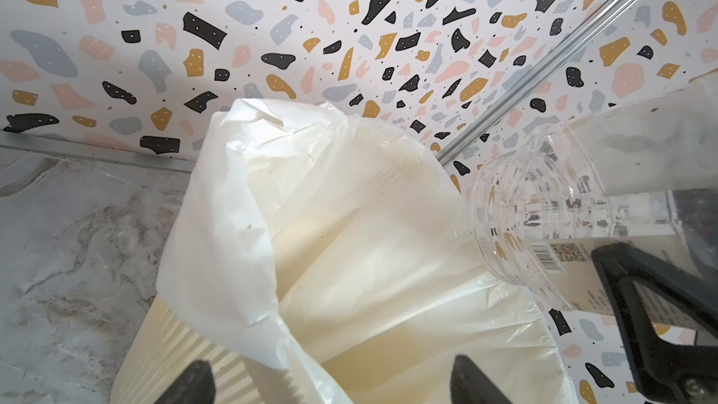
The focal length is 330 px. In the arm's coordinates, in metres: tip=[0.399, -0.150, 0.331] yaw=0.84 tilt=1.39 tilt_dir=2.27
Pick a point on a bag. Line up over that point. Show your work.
Bag: at (226, 239)
Going straight down, the gripper lands at: (292, 400)
Error right in the image: about -0.038 m
Error up in the image: about 0.041 m
Image right, in the arm's axes = (cos(yaw), sin(yaw)) = (cos(0.84), sin(0.84)) = (0.667, 0.745)
Image up, in the arm's axes = (-sin(yaw), cos(yaw)) = (-0.745, 0.667)
Move = error right * image right + error up * image up = -0.038 * (0.667, 0.745) + 0.041 * (-0.745, 0.667) = (-0.056, -0.001) m
New position = tip + move = (0.399, -0.150) + (-0.056, -0.001) = (0.343, -0.151) m
Distance to move = sqrt((-0.056)^2 + (-0.001)^2) = 0.056 m
Lined up already (within 0.02 m)? 0.056 >= 0.02, so no
